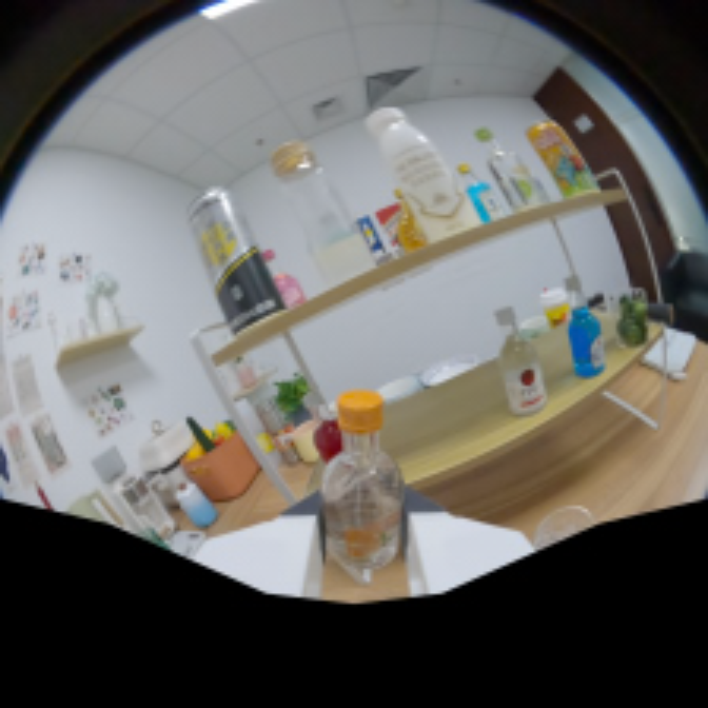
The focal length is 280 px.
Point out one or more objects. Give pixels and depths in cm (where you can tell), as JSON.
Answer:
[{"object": "red-labelled bottle", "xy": [523, 374], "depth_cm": 20.2}, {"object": "wooden counter", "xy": [532, 478], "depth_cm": 30.3}, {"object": "clear glass bottle", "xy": [361, 494]}, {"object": "shelf", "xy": [396, 270], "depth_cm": 18.0}, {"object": "blue bottle", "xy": [586, 339], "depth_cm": 19.0}, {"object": "orange pot", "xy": [225, 466], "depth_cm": 62.0}]

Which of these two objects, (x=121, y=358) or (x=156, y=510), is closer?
(x=156, y=510)

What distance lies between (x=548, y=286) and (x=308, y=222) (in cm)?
233.8

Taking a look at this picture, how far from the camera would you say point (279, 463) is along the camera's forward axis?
2.009 feet

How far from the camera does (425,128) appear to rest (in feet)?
5.377

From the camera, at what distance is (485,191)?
259 mm

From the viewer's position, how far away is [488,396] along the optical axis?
285 mm

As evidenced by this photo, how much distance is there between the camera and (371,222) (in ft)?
6.047

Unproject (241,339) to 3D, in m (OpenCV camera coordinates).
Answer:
(-0.087, -0.013, 0.202)

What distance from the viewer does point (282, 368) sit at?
2208mm

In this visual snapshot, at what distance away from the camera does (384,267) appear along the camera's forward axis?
7.05 inches

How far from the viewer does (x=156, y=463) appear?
60.9cm

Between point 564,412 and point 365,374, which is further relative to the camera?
point 365,374

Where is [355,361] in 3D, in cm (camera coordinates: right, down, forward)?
(1.1, 4.6, 211.9)

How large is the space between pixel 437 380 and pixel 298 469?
1.278 feet

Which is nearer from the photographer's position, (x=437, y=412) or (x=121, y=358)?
(x=437, y=412)

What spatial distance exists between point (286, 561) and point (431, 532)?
4.8 cm

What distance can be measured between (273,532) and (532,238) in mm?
2438
